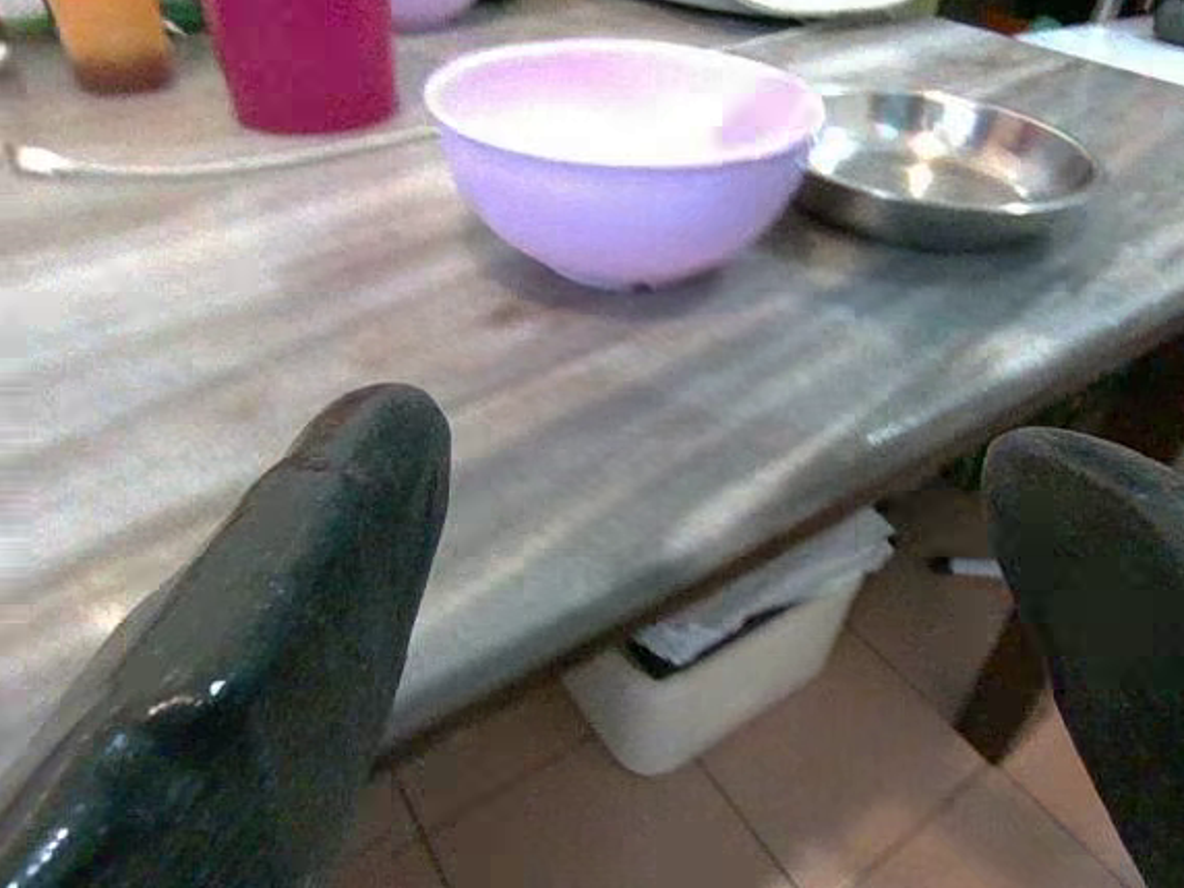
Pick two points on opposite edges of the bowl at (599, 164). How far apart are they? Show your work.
True span ~ 11.8 cm
Opposite edges: (450, 164), (802, 164)
Span in the image = 802 - 450 = 352 px
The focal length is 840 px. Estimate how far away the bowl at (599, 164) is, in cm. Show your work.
Distance from the camera = focal length * true span / span in the image = 840 * 11.8 / 352 = 28.2 cm
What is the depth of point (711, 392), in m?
0.263
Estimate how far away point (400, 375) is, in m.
0.261
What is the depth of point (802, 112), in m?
0.325
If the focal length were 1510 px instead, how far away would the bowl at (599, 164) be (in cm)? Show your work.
Distance from the camera = focal length * true span / span in the image = 1510 * 11.8 / 352 = 50.6 cm
